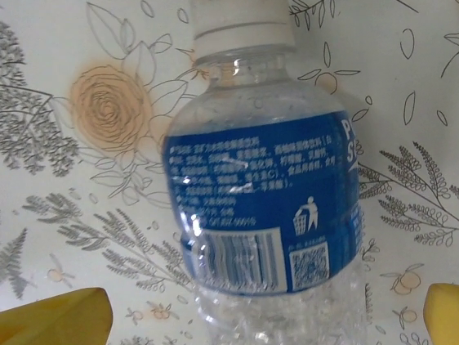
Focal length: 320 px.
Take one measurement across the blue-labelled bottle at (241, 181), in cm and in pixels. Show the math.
Physical span ~ 5.5 cm
Endpoints: (169, 187), (357, 174)
Apparent span = sqrt((357 - 169)**2 + (187 - 174)**2) = 188 px
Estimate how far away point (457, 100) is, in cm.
12.5
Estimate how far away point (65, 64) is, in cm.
14.3
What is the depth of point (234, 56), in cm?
8.8
